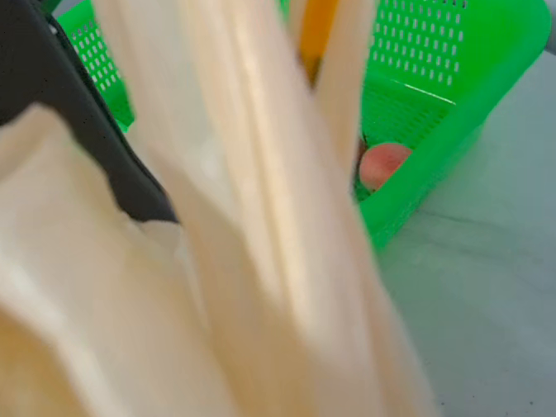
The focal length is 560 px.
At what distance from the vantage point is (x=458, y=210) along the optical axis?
1.389 feet

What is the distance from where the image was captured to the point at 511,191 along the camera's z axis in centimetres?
42.9

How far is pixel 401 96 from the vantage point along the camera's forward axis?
49.5cm

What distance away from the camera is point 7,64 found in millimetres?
93

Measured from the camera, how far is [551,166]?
1.433 feet

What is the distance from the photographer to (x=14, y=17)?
91mm

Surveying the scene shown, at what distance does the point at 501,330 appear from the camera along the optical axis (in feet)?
1.216
